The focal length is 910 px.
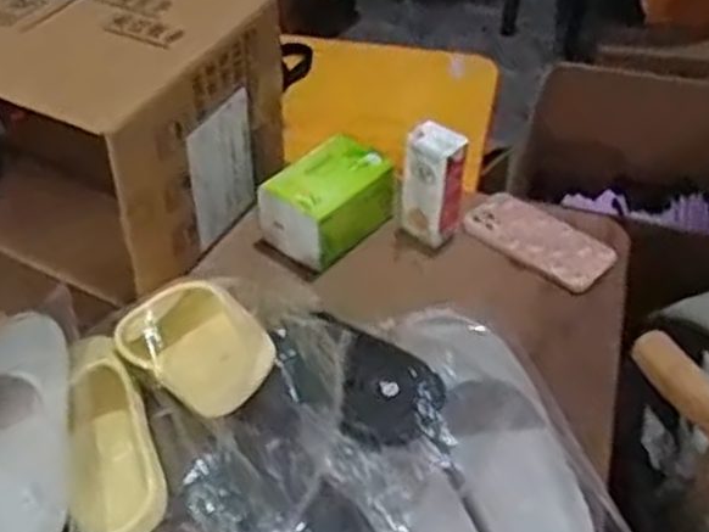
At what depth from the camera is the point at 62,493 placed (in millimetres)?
710

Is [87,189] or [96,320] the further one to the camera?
[87,189]

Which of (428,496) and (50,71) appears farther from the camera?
(50,71)

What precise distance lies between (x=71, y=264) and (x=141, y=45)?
0.247 meters

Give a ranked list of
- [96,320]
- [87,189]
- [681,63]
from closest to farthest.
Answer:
[96,320] → [87,189] → [681,63]

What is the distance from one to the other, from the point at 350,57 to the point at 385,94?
0.231ft

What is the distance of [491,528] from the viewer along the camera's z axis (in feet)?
2.456

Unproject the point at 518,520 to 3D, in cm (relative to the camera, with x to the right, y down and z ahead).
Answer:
(13.4, 20.8, 75.0)

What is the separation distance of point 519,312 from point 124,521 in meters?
0.448

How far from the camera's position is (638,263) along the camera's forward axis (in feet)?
3.651

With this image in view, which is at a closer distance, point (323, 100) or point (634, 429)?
point (634, 429)

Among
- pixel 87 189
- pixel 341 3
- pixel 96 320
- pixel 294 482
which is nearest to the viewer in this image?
pixel 294 482

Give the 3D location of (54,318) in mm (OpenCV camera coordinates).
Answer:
(-274, 48, 822)

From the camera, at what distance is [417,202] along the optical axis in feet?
3.189

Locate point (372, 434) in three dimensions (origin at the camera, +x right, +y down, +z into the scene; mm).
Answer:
(14, 133, 722)

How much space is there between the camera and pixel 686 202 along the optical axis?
143.4 cm

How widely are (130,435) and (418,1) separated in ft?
6.011

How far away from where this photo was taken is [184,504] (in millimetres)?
733

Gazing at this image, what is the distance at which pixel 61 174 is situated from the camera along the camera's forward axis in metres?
1.026

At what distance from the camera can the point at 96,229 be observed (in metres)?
0.966

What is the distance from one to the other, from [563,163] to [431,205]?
601mm

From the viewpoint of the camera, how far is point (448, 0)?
7.600 ft

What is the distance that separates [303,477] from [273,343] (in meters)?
0.124
